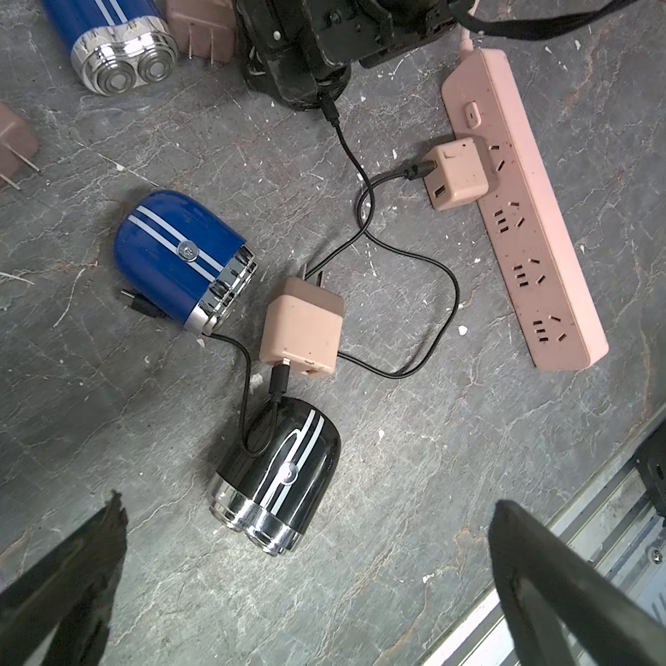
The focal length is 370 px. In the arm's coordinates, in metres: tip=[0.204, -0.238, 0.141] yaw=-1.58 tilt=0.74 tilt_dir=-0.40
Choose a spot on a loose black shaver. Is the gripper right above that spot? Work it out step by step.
Loose black shaver: at (277, 473)
Where the gripper would land: (244, 466)
Gap right in the image ≈ 0.017 m
Gap up in the image ≈ -0.004 m
Image right, in the arm's axes = (cos(yaw), sin(yaw)) = (cos(-1.58), sin(-1.58)) = (-0.009, -1.000)
Image up, in the arm's axes = (-sin(yaw), cos(yaw)) = (1.000, -0.009)
Move = gap right * image right + gap up * image up = 0.017 * (-0.009, -1.000) + (-0.004) * (1.000, -0.009) = (-0.004, -0.017) m
Target = tip + move = (0.204, -0.238) + (-0.004, -0.017) = (0.200, -0.255) m
Distance to move = sqrt((-0.004)^2 + (-0.017)^2) = 0.017 m
Lined up (within 0.02 m)? 0.017 < 0.02, so yes
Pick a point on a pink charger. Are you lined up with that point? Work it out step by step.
Pink charger: at (302, 335)
Where the gripper would land: (244, 466)
Gap right in the image ≈ 0.028 m
Gap up in the image ≈ 0.061 m
Image right, in the arm's axes = (cos(yaw), sin(yaw)) = (cos(-1.58), sin(-1.58)) = (-0.009, -1.000)
Image up, in the arm's axes = (-sin(yaw), cos(yaw)) = (1.000, -0.009)
Move = gap right * image right + gap up * image up = 0.028 * (-0.009, -1.000) + 0.061 * (1.000, -0.009) = (0.061, -0.029) m
Target = tip + move = (0.204, -0.238) + (0.061, -0.029) = (0.265, -0.267) m
Distance to move = sqrt(0.061^2 + (-0.029)^2) = 0.068 m
Lined up (within 0.02 m)? 0.068 >= 0.02, so no
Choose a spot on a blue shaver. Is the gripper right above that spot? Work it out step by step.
Blue shaver: at (181, 261)
Where the gripper would land: (244, 466)
Gap right in the image ≈ -0.035 m
Gap up in the image ≈ 0.095 m
Image right, in the arm's axes = (cos(yaw), sin(yaw)) = (cos(-1.58), sin(-1.58)) = (-0.009, -1.000)
Image up, in the arm's axes = (-sin(yaw), cos(yaw)) = (1.000, -0.009)
Move = gap right * image right + gap up * image up = -0.035 * (-0.009, -1.000) + 0.095 * (1.000, -0.009) = (0.095, 0.034) m
Target = tip + move = (0.204, -0.238) + (0.095, 0.034) = (0.299, -0.204) m
Distance to move = sqrt(0.095^2 + 0.034^2) = 0.101 m
Lined up (within 0.02 m)? 0.101 >= 0.02, so no
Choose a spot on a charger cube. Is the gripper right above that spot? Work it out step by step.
Charger cube: at (460, 172)
Where the gripper would land: (244, 466)
Gap right in the image ≈ 0.149 m
Gap up in the image ≈ 0.177 m
Image right, in the arm's axes = (cos(yaw), sin(yaw)) = (cos(-1.58), sin(-1.58)) = (-0.009, -1.000)
Image up, in the arm's axes = (-sin(yaw), cos(yaw)) = (1.000, -0.009)
Move = gap right * image right + gap up * image up = 0.149 * (-0.009, -1.000) + 0.177 * (1.000, -0.009) = (0.176, -0.151) m
Target = tip + move = (0.204, -0.238) + (0.176, -0.151) = (0.380, -0.389) m
Distance to move = sqrt(0.176^2 + (-0.151)^2) = 0.232 m
Lined up (within 0.02 m)? 0.232 >= 0.02, so no
